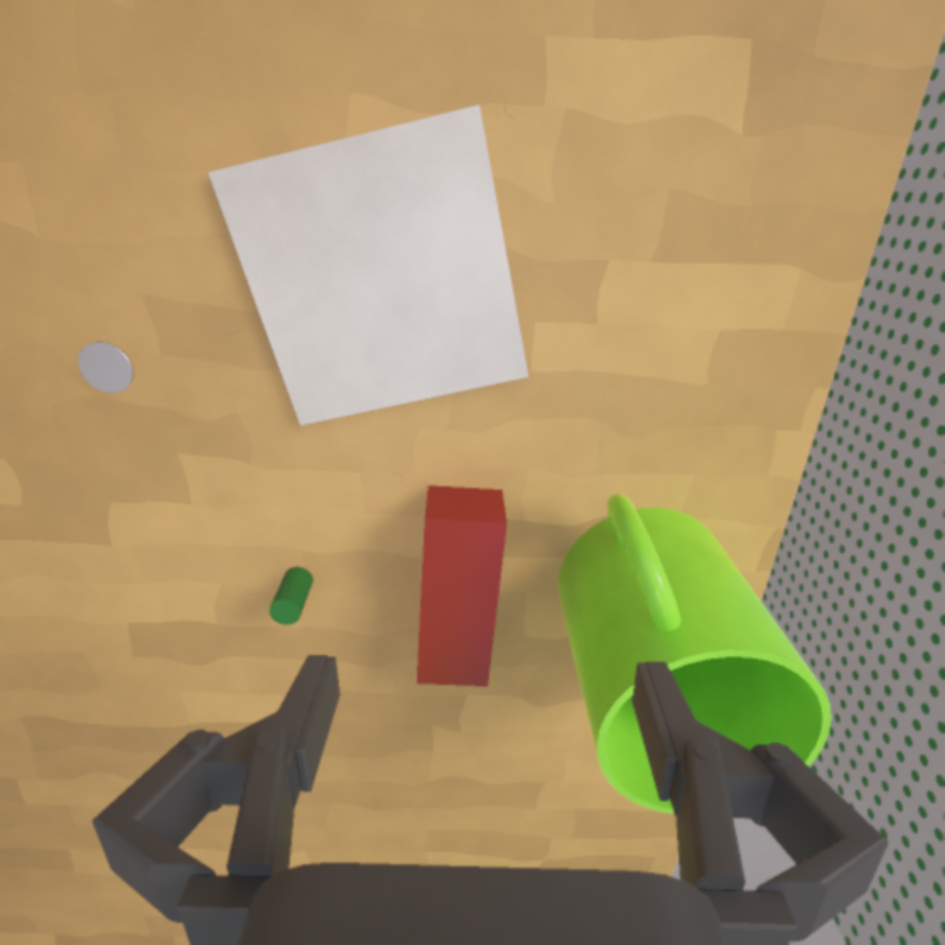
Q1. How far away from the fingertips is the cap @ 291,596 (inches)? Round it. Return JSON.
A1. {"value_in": 6}

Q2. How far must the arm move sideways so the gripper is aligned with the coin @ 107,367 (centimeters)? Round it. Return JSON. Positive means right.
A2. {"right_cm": -17}

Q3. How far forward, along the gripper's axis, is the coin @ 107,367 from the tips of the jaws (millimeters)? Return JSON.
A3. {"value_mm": 136}

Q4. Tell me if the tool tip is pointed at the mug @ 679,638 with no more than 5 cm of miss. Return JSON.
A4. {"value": false}

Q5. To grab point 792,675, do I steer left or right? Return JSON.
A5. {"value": "right"}

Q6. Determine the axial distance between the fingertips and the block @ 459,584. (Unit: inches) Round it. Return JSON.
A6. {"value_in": 4}

